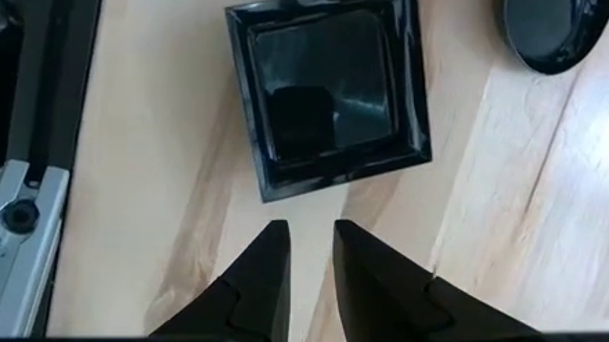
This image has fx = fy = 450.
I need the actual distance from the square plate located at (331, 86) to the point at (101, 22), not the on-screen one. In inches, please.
2.9 in
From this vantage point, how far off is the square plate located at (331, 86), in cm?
14.8 cm
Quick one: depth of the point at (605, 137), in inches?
7.8 in
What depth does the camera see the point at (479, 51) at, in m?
0.172 m
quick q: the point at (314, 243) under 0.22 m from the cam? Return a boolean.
true
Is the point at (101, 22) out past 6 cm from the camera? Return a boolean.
true
